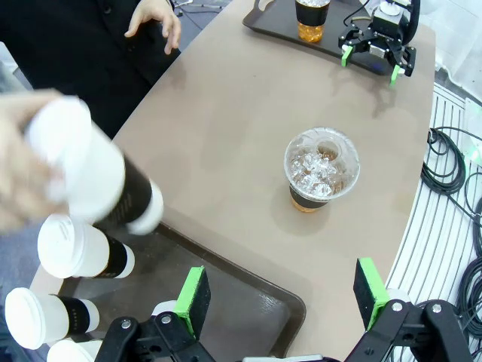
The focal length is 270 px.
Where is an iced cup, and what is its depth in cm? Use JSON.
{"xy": [321, 164], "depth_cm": 30.8}
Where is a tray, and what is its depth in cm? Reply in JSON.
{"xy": [254, 318], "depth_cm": 38.9}
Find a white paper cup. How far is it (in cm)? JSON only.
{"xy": [39, 320], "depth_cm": 25.4}
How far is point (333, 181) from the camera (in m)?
0.303
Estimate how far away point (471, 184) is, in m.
0.546
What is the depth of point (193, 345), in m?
0.090
